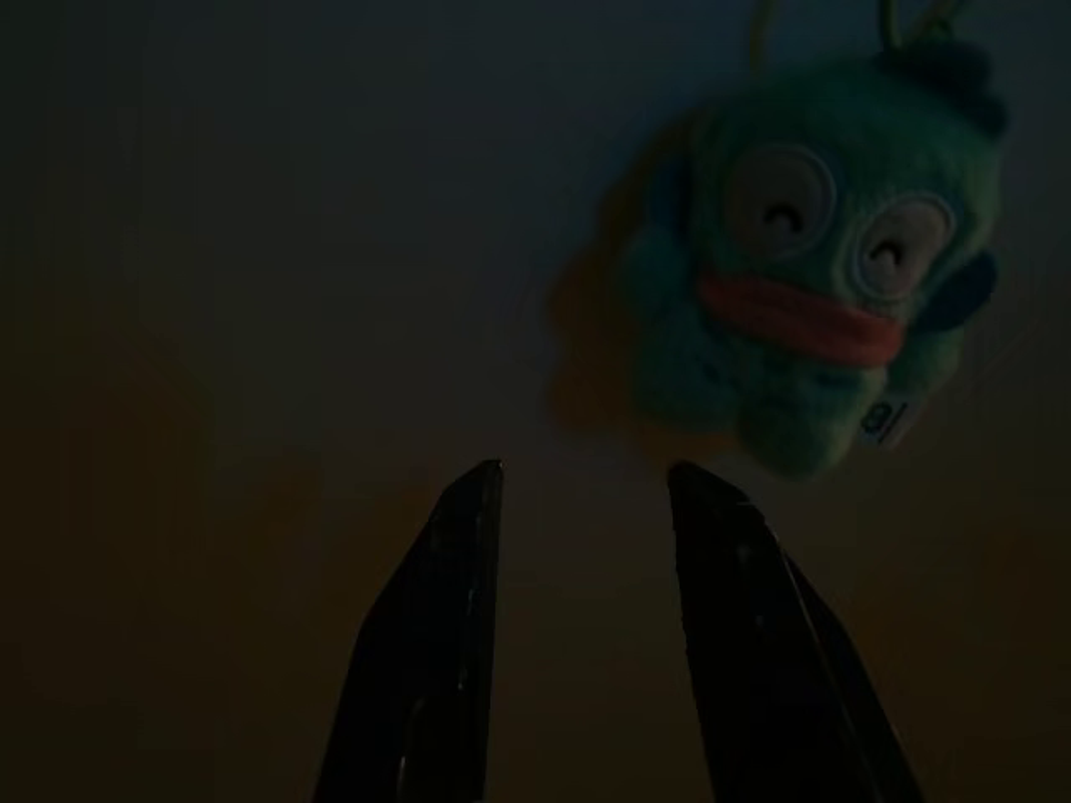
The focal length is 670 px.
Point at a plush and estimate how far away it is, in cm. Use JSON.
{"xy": [819, 285], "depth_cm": 14.9}
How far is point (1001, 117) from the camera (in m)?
0.142
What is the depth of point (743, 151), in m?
0.148
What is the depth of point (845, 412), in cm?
16.3
